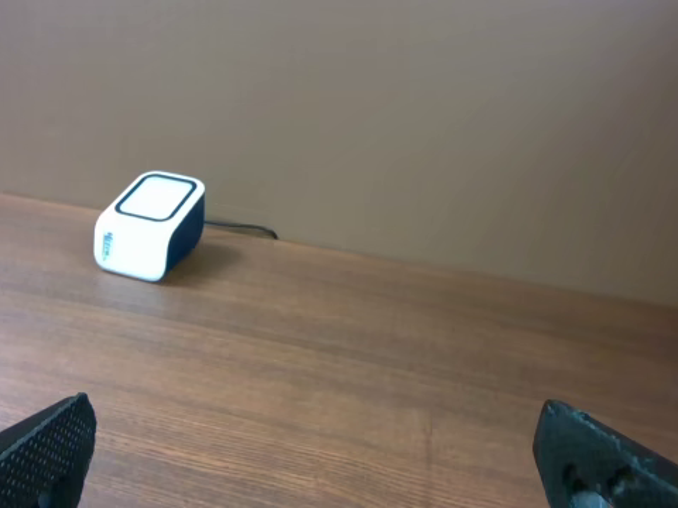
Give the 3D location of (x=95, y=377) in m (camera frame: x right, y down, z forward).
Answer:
(-0.192, 0.097, 0.350)

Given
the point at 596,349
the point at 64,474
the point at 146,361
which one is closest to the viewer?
the point at 64,474

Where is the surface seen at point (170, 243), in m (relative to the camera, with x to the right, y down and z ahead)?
(-0.180, -0.011, 0.477)

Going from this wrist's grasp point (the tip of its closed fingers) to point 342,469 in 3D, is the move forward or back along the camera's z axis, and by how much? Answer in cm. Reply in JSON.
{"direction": "forward", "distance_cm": 21.4}

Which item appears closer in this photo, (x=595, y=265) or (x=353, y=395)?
(x=353, y=395)

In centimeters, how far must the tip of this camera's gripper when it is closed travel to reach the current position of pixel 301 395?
28.4

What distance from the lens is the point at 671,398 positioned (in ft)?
1.434

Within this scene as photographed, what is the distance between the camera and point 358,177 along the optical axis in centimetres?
59.4

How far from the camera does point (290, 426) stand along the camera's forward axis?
335 mm

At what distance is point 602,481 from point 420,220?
544mm

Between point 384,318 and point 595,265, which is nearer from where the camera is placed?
point 384,318

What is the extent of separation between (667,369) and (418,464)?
1.059 feet

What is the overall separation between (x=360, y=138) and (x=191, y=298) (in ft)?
0.923

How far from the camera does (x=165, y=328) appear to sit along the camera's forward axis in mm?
419

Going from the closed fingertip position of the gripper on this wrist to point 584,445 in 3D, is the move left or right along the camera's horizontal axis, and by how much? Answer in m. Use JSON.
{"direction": "right", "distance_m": 0.047}

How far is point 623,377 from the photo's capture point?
17.95 inches

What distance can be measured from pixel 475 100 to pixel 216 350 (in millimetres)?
402

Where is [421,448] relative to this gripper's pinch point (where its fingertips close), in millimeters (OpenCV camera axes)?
(65, 106, 241)

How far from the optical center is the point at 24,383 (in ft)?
1.091

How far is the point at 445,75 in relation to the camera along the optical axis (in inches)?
21.00

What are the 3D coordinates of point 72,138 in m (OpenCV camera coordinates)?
(-0.368, -0.159, 0.610)

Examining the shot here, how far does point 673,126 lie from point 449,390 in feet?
1.338

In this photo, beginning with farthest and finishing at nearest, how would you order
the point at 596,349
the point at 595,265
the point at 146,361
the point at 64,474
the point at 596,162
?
the point at 595,265 → the point at 596,162 → the point at 596,349 → the point at 146,361 → the point at 64,474

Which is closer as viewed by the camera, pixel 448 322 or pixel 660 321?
pixel 448 322

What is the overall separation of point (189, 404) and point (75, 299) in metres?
0.191

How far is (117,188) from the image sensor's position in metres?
0.634

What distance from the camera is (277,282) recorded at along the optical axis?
0.527 metres
